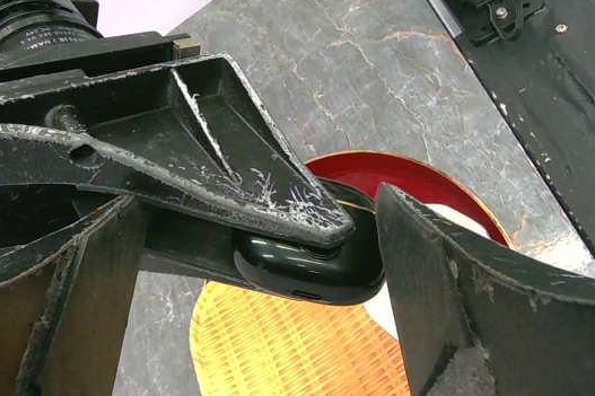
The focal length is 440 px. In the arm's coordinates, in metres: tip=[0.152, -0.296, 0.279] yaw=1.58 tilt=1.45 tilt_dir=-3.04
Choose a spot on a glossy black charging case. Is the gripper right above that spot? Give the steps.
Glossy black charging case: at (342, 275)
Where the gripper would land: (262, 197)
Gap right in the picture ≈ 0.020 m
Gap up in the picture ≈ -0.026 m
Picture right, in the arm's axes = (cos(yaw), sin(yaw)) = (cos(1.58), sin(1.58)) = (-0.009, 1.000)
Picture up, in the arm's axes = (-sin(yaw), cos(yaw)) = (-1.000, -0.009)
Move = gap right · picture right + gap up · picture up = 0.020 · (-0.009, 1.000) + (-0.026) · (-1.000, -0.009) = (0.026, 0.020) m
Goal = tip + move = (0.152, -0.296) + (0.026, 0.020) = (0.178, -0.276) m
Length of the move = √(0.026² + 0.020²) = 0.033 m
Lined up (within 0.02 m)? 0.033 ≥ 0.02, so no
